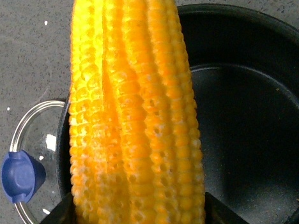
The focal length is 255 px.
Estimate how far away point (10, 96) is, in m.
0.353
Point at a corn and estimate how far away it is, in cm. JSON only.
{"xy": [134, 145], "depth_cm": 7.8}
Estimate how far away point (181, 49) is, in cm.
8.9
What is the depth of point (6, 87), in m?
0.357
